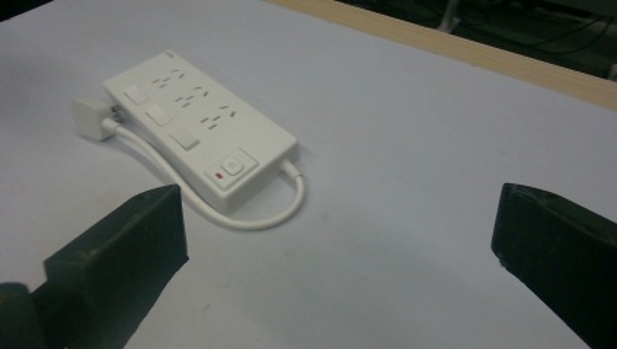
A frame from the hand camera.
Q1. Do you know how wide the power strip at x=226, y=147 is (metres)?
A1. Roughly 0.090 m.

